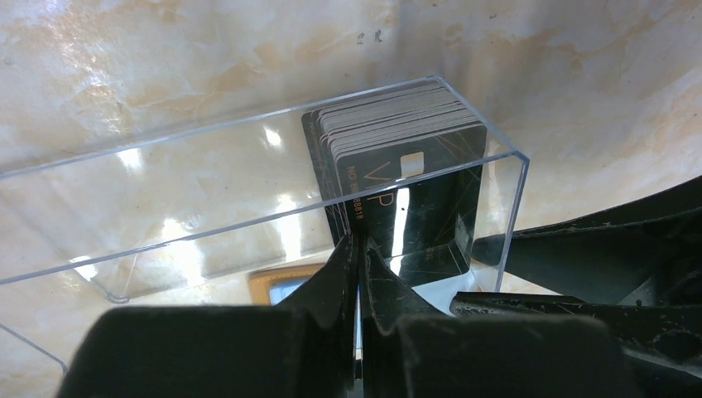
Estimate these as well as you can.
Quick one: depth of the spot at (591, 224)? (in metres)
Around 0.137 m.
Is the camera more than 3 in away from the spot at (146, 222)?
Yes.
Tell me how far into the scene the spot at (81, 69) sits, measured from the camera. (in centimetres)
Around 12.3 cm.
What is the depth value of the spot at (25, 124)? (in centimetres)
Around 13.1 cm.
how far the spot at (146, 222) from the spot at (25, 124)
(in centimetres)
Around 5.9 cm.
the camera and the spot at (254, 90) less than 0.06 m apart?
No.
